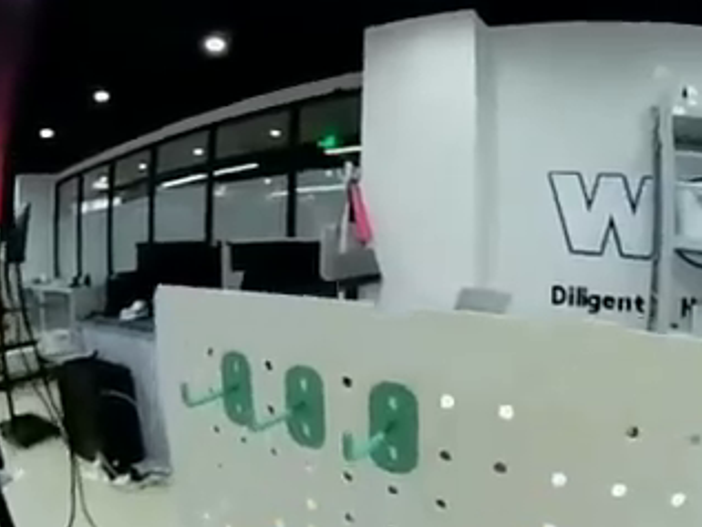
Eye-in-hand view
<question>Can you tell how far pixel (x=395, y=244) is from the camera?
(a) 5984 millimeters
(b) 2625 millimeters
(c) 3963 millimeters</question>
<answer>b</answer>
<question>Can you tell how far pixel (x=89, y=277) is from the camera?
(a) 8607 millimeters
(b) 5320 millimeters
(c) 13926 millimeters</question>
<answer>b</answer>
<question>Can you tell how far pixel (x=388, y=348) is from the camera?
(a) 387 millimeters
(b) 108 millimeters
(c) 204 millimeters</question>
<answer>c</answer>
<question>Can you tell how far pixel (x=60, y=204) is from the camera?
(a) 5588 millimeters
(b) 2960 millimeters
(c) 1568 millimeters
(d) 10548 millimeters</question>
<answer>a</answer>
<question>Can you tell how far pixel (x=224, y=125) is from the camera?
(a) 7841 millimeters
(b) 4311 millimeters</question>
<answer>b</answer>
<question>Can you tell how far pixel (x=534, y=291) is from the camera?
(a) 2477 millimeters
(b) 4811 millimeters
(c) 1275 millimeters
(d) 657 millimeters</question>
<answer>a</answer>
